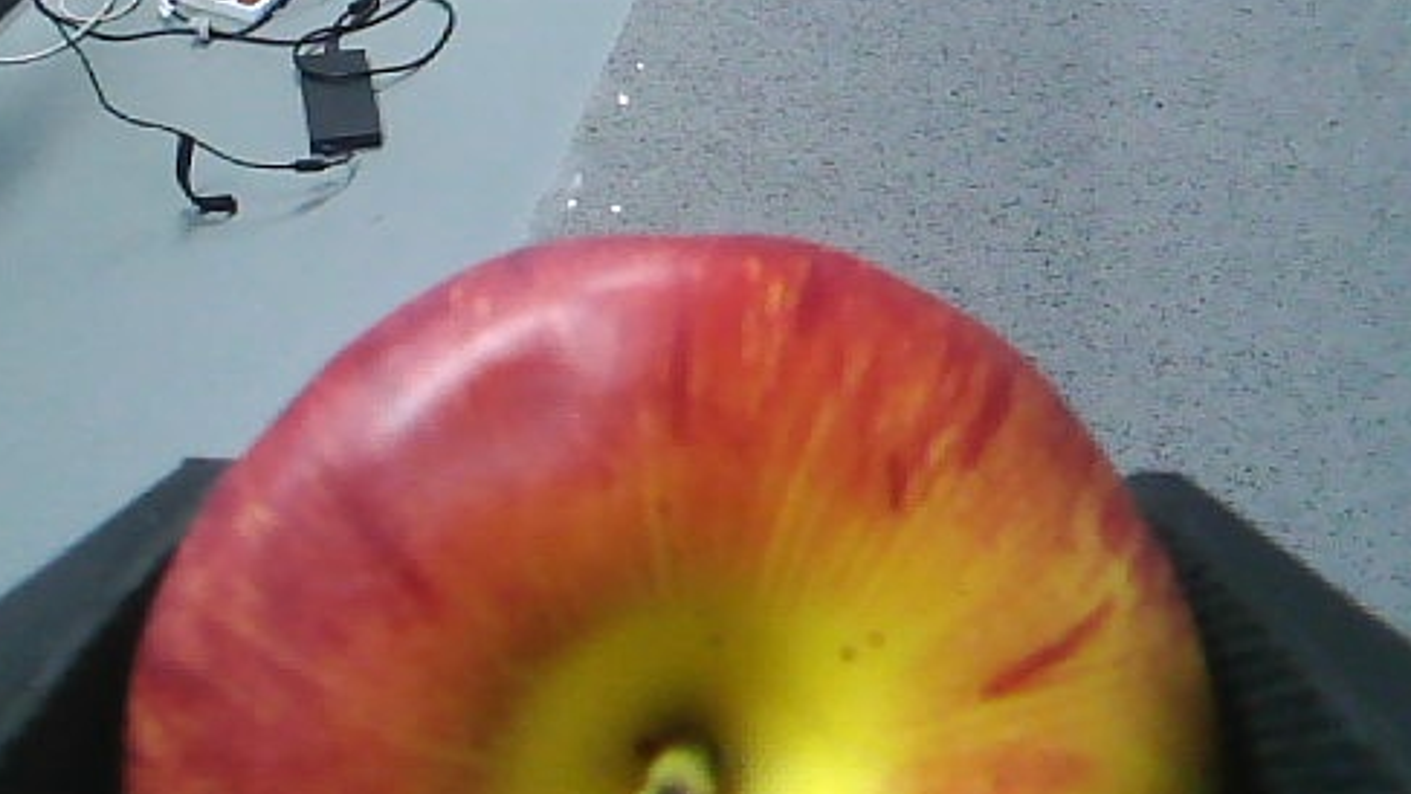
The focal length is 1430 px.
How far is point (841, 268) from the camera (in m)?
0.100
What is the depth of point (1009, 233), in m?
0.706
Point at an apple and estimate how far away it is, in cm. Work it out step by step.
Position in the image: (685, 598)
Edge pixels: (157, 595), (1180, 595)
Apparent size = 1180 - 157 = 1023 px
Real size ~ 6.6 cm
Depth = focal length * real size / apparent size = 1430 * 6.6 / 1023 = 9.2 cm
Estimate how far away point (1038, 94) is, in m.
0.791
